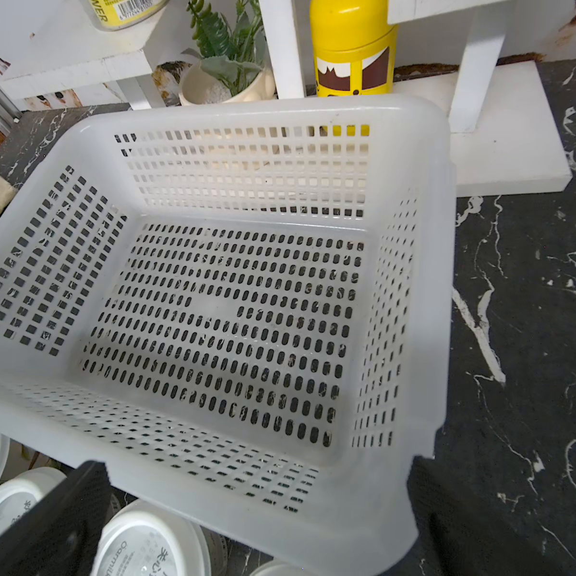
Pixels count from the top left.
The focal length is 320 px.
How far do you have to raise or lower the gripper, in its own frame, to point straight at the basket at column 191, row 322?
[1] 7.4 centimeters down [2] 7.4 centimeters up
[1] 7.4 centimeters down
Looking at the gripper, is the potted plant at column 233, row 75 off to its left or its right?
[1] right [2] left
[2] left
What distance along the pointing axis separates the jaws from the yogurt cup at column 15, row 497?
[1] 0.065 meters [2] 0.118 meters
[1] 0.065 meters
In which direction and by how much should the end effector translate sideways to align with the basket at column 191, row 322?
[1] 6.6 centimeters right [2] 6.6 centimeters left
[2] 6.6 centimeters left
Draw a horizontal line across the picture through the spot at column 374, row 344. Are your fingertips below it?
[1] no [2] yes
[2] yes
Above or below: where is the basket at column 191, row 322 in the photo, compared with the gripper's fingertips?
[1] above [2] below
[1] above
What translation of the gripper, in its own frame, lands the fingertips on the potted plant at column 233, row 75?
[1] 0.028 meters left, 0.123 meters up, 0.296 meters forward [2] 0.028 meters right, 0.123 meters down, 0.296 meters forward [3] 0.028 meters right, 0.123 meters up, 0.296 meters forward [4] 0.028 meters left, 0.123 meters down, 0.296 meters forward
[1] 0.028 meters left, 0.123 meters up, 0.296 meters forward
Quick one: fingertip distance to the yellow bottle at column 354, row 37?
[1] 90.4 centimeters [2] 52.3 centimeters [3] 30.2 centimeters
[3] 30.2 centimeters
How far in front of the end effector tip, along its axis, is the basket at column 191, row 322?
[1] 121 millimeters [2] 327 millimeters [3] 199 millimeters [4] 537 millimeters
[3] 199 millimeters
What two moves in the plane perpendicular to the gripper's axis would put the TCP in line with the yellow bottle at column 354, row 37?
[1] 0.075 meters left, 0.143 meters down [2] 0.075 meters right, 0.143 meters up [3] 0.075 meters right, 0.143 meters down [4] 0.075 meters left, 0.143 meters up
[2] 0.075 meters right, 0.143 meters up
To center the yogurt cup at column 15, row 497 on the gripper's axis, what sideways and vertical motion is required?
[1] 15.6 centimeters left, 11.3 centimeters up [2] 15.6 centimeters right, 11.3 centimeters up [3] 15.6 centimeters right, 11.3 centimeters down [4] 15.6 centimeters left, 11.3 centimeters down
[4] 15.6 centimeters left, 11.3 centimeters down
